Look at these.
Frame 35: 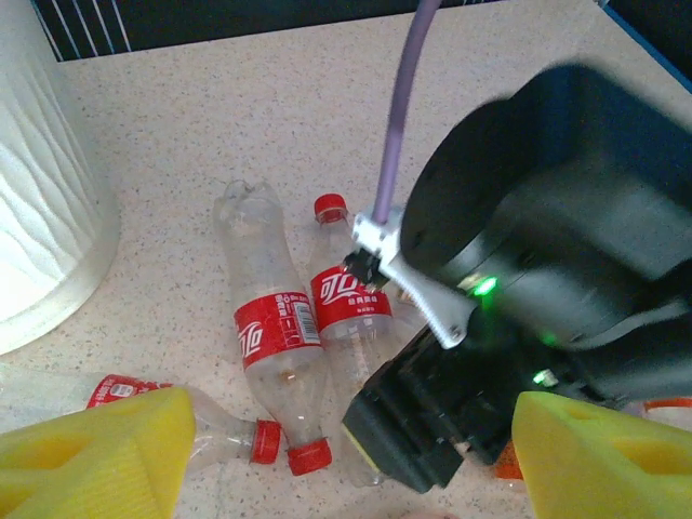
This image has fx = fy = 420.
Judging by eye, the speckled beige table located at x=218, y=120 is 47.3 centimetres from the camera.
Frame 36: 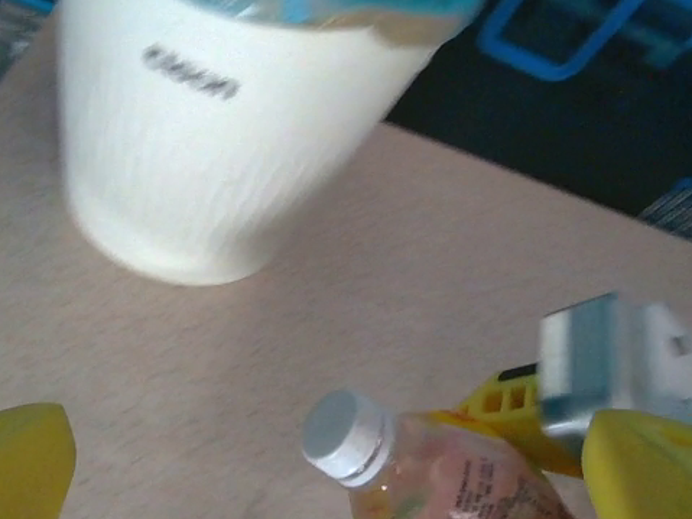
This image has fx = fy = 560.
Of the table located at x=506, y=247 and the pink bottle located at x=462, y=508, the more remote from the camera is the table.
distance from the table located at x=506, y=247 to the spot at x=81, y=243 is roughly 47.7 centimetres
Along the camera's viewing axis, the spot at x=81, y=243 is 46.0 centimetres out.
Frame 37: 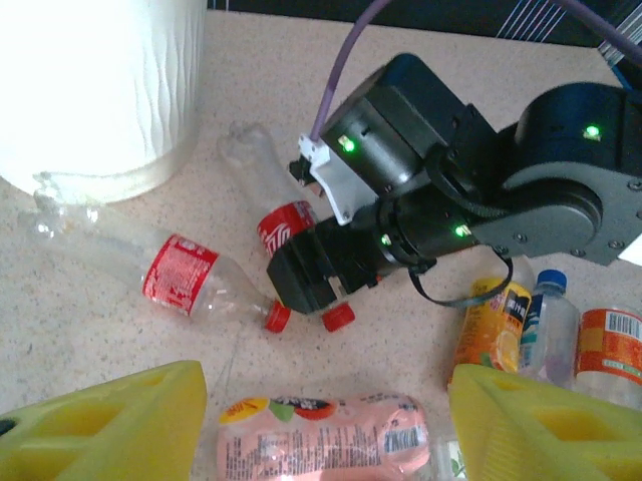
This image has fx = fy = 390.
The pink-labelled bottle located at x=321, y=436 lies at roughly 29.5 centimetres from the camera.
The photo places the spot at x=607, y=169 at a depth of 16.4 centimetres.
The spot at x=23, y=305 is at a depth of 34.1 centimetres.
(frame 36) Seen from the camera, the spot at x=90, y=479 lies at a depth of 37.3 centimetres.
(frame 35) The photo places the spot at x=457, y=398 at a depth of 19.0 centimetres.
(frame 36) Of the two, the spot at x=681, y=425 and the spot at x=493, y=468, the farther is the spot at x=493, y=468.
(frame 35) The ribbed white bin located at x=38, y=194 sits 24.8 centimetres from the camera.
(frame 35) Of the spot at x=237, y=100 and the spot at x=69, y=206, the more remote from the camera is the spot at x=237, y=100.
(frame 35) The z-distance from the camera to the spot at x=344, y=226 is 38.8 centimetres.
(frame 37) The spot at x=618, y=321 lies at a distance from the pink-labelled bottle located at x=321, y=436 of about 35.2 centimetres.
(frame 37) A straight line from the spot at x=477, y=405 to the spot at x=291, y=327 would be 32.2 centimetres long.
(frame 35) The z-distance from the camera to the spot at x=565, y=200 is 9.6 centimetres.
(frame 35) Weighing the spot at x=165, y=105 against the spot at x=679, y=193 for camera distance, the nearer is the spot at x=679, y=193.
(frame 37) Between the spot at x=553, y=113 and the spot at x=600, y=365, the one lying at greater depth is the spot at x=600, y=365.
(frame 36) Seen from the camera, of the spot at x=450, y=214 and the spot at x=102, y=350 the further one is the spot at x=450, y=214.
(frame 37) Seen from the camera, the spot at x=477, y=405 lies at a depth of 7.8 centimetres.
